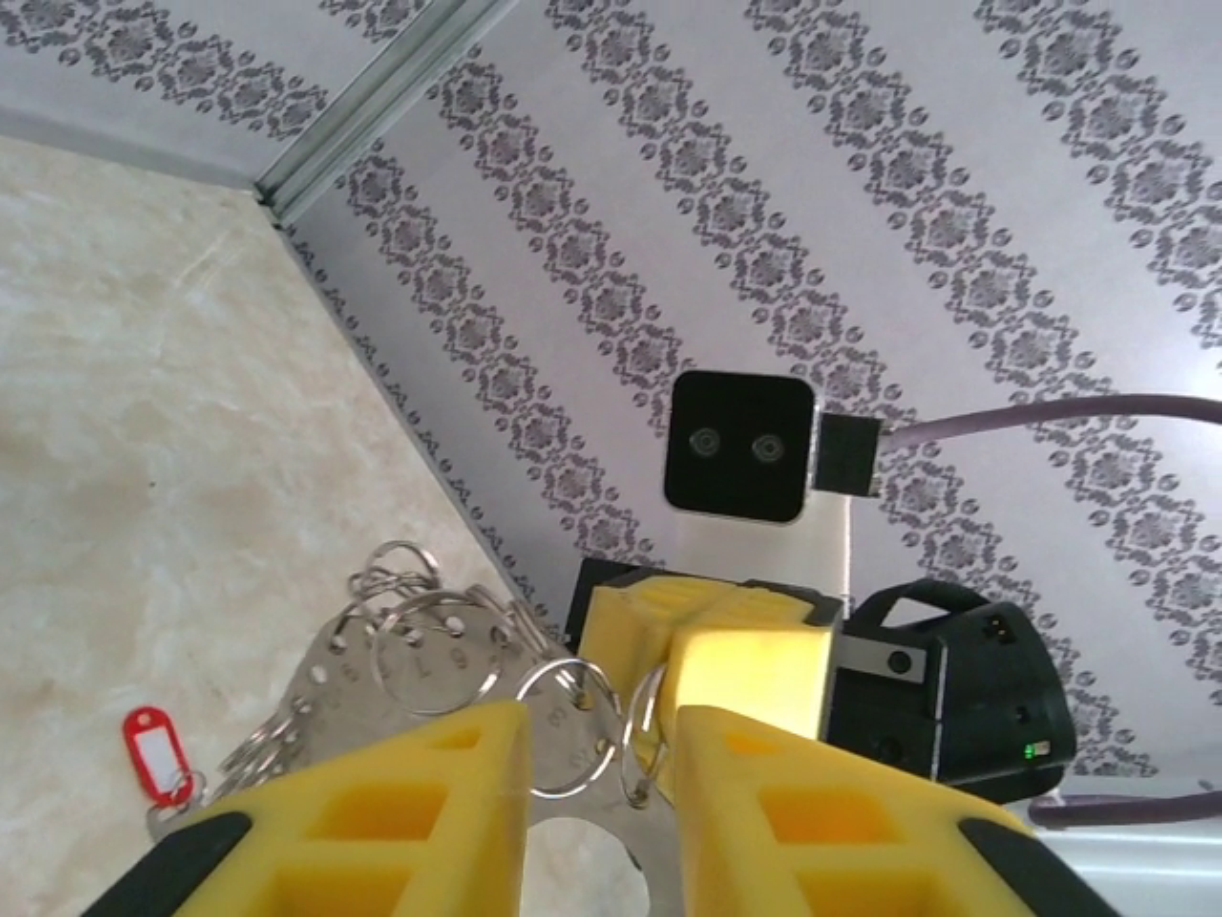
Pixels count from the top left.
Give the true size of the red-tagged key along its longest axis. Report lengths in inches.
1.9 in

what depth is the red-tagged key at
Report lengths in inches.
13.7 in

